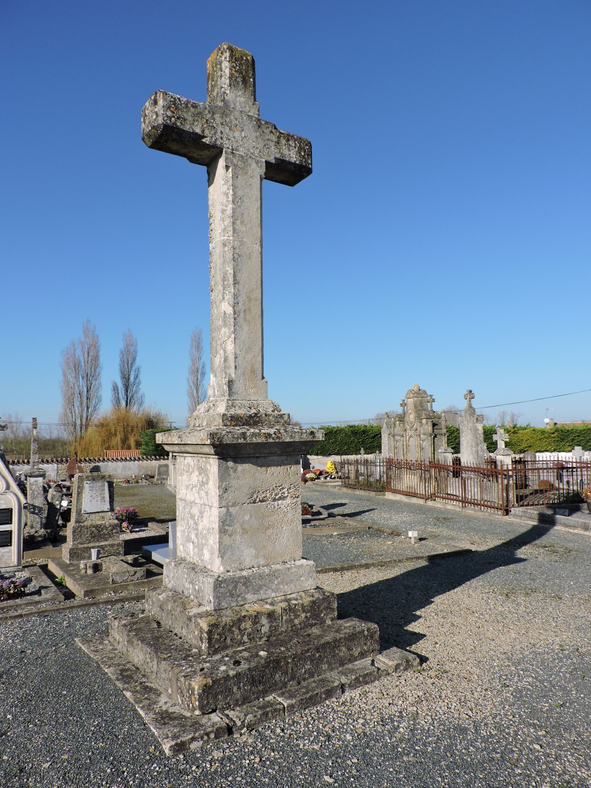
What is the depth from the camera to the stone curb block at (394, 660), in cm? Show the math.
Opposite edges: (375, 666), (413, 653)
Physical span across the view ~ 27.4 cm
Span in pixels = sqrt((413 - 375)**2 + (666 - 653)**2) = 40 px
Focal length ~ 480 px
Depth = focal length * physical span / span in pixels = 480 * 27.4 / 40 = 328.8 cm
